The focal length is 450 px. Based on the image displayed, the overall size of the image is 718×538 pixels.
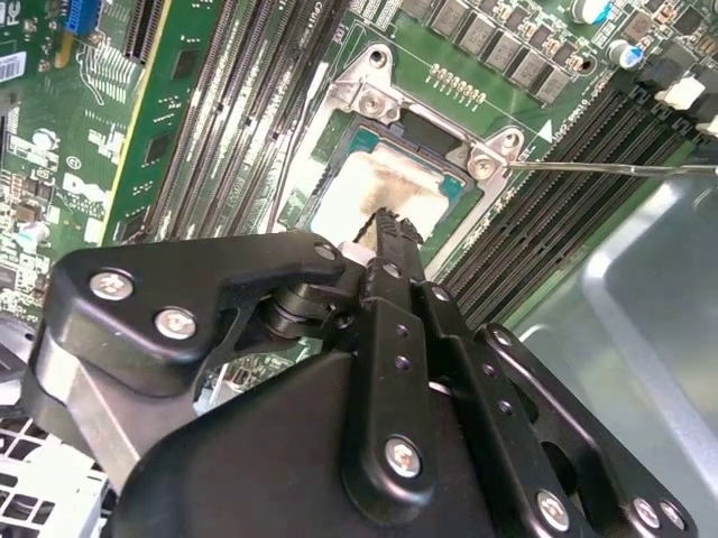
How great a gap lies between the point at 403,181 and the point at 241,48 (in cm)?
6.9

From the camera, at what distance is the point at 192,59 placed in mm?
133

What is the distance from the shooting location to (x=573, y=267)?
192 millimetres

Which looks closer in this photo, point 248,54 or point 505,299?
point 248,54

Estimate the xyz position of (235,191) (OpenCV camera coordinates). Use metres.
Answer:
(-0.047, -0.029, 0.171)

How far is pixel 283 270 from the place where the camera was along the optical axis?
0.323 feet

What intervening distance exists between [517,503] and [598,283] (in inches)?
5.67

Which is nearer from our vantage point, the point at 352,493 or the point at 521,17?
the point at 352,493

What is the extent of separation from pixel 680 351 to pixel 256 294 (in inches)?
5.37

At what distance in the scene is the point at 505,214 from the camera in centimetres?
17.7

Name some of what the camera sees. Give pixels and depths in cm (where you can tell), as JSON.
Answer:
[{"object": "thin wire locking lever", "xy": [606, 168]}, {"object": "cpu", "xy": [376, 185], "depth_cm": 16.3}]

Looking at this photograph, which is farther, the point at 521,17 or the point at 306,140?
the point at 306,140

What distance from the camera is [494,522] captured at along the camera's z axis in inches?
2.66

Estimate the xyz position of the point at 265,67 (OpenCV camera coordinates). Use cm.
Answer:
(-3.0, -6.6, 14.6)

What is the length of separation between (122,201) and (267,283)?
79 mm

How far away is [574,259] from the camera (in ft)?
0.62

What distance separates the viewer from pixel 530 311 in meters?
0.20

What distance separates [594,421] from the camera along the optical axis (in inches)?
3.94
